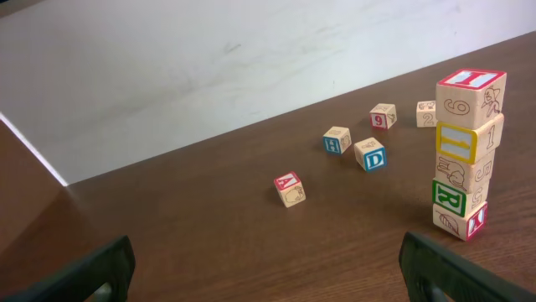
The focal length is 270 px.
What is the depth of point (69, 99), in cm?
57.8
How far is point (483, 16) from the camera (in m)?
0.55
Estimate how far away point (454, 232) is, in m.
0.25
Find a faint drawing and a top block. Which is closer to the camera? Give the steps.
Faint drawing: at (462, 173), depth ≈ 21.3 cm
Top block: at (471, 92), depth ≈ 17.8 cm
Comparison: 17.8 < 21.3
Closer to the camera: top block
